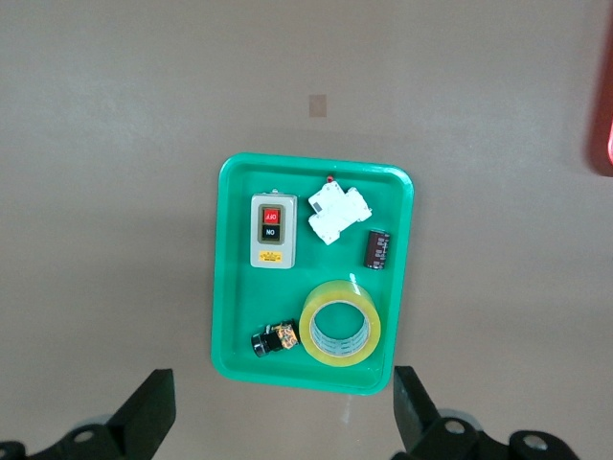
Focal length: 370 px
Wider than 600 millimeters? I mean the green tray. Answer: No
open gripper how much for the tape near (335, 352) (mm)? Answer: Probably around 106 millimeters.
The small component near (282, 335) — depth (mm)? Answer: About 531 millimeters.
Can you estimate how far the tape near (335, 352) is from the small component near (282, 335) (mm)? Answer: I get 79 millimeters.
